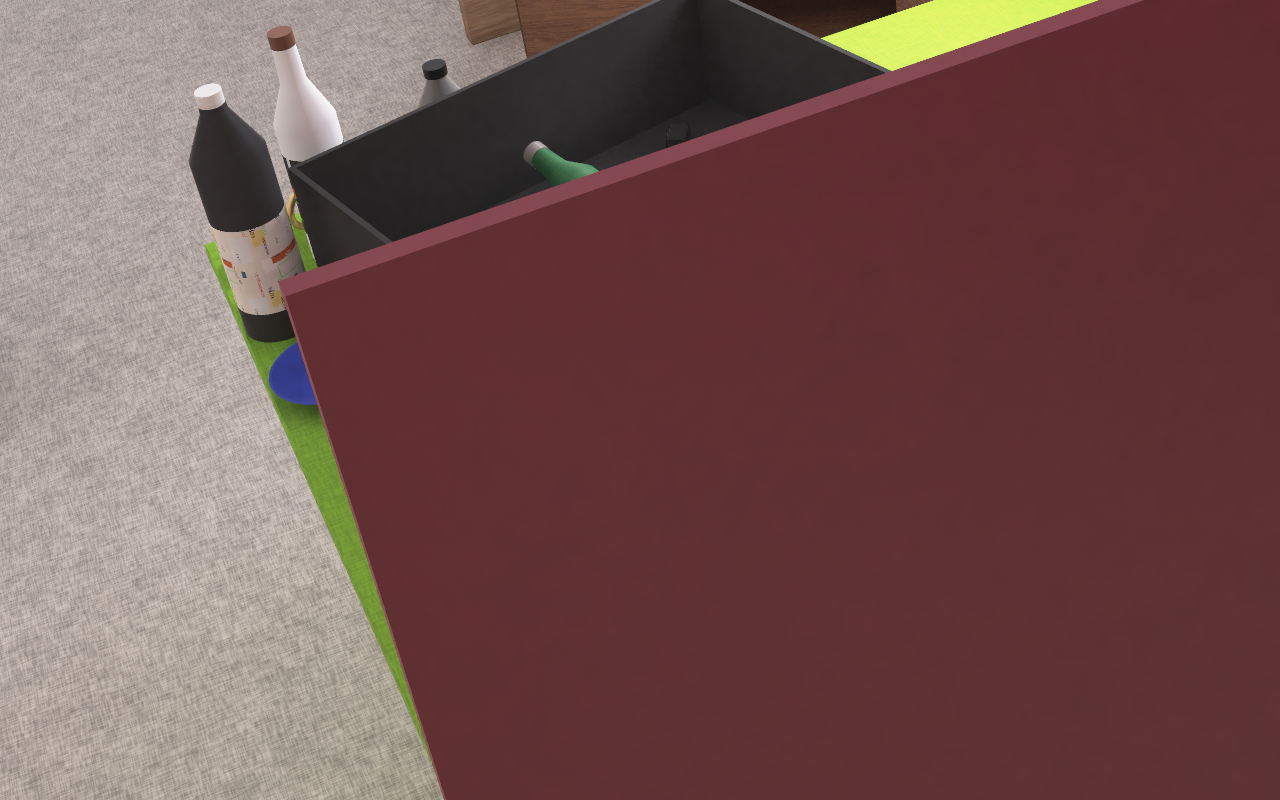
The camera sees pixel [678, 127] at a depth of 2.41 m.
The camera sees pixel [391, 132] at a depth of 2.22 m.
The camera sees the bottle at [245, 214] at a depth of 2.09 m.
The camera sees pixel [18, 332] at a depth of 3.72 m.
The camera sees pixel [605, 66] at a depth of 2.37 m.
